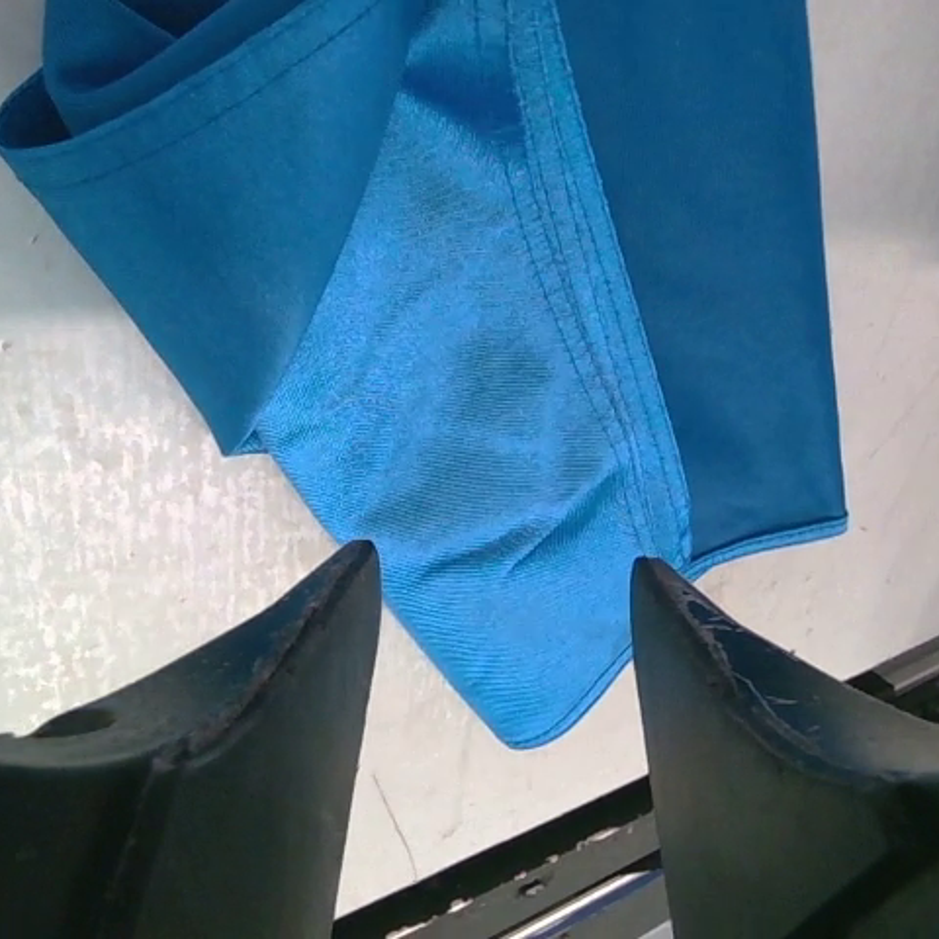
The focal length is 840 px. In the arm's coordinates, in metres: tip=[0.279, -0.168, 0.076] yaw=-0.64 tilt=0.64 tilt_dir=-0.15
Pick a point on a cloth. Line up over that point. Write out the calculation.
Cloth: pixel (464, 278)
Going straight down, the gripper lands at: (358, 425)
Gap right in the image ≈ 0.030 m
Gap up in the image ≈ 0.028 m
Image right, in the arm's axes = (cos(yaw), sin(yaw)) = (cos(-0.64), sin(-0.64)) = (0.802, -0.597)
Image up, in the arm's axes = (-sin(yaw), cos(yaw)) = (0.597, 0.802)
Move = gap right × image right + gap up × image up = 0.030 × (0.802, -0.597) + 0.028 × (0.597, 0.802) = (0.041, 0.005) m
New position = tip + move = (0.279, -0.168) + (0.041, 0.005) = (0.320, -0.163) m
Distance to move = √(0.041² + 0.005²) = 0.041 m
Already lined up (within 0.02 m)? 0.041 ≥ 0.02, so no
